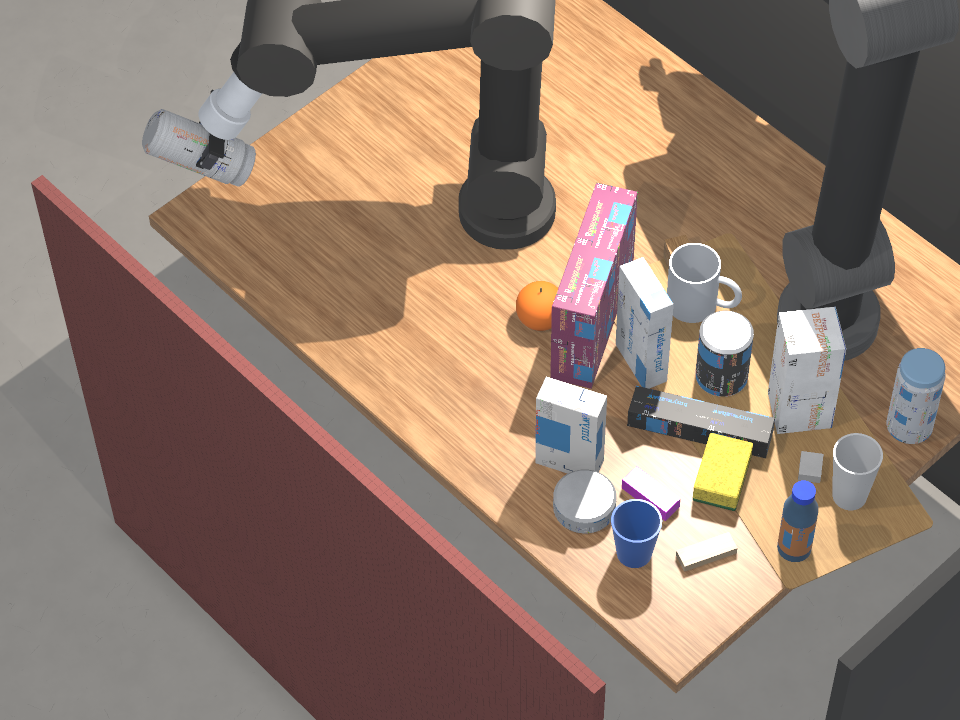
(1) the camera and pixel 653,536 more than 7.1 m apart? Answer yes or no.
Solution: No.
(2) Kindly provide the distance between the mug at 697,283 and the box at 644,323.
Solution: About 0.14 m.
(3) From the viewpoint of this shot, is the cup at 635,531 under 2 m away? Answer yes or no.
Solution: No.
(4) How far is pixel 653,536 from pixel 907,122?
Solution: About 0.81 m.
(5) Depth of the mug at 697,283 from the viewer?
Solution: About 3.53 m.
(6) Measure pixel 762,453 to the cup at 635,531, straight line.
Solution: About 0.22 m.
